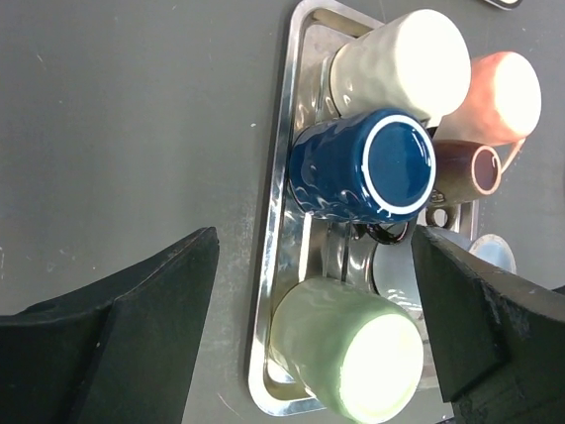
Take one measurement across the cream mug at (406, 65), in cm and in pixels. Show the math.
Actual size ~ 11.4 cm
Edges: (334, 56), (470, 73)
Size in the image = sqrt((470 - 334)**2 + (73 - 56)**2) = 137 px
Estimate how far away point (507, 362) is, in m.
0.075
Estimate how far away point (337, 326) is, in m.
0.254
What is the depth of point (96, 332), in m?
0.069
